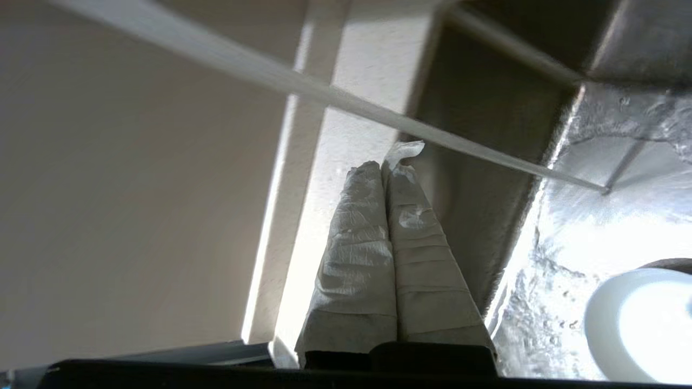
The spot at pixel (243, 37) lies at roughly 37.8 centimetres from the camera.
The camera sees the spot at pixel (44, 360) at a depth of 38.7 centimetres.
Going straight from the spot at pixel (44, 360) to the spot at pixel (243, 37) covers 42.5 centimetres.
